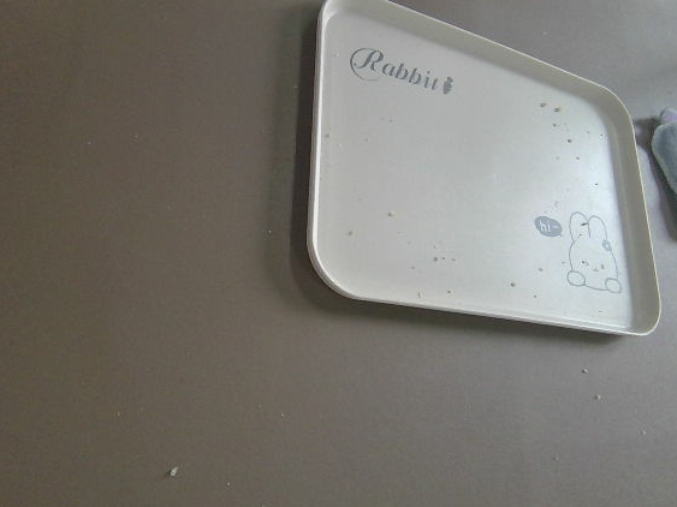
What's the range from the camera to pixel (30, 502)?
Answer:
~24.0 cm
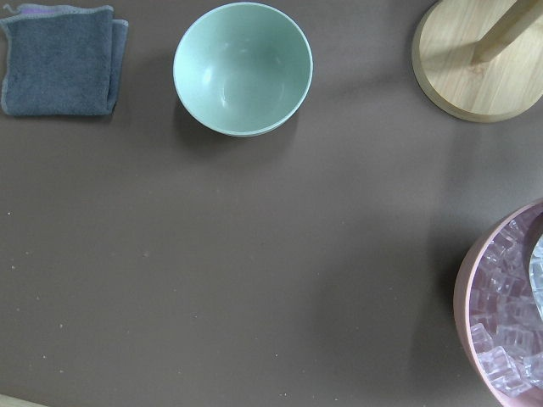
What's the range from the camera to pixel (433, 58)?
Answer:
~41.6 cm
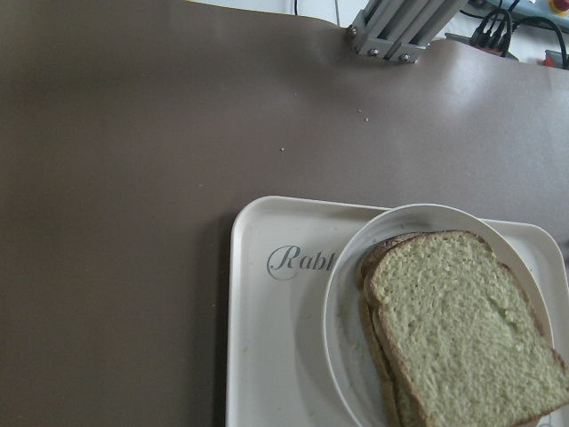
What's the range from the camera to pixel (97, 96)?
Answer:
~30.8 cm
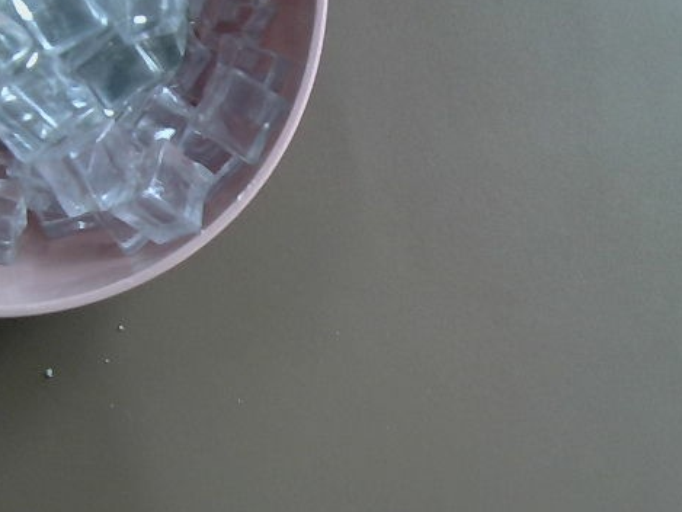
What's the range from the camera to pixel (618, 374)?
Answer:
~32.1 cm
